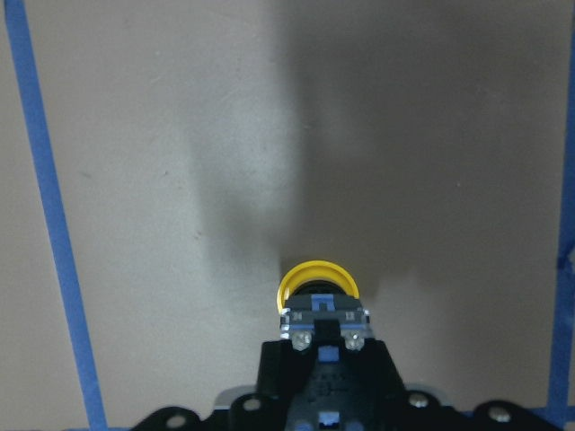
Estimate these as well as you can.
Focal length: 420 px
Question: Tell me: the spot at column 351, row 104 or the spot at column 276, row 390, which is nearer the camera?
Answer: the spot at column 276, row 390

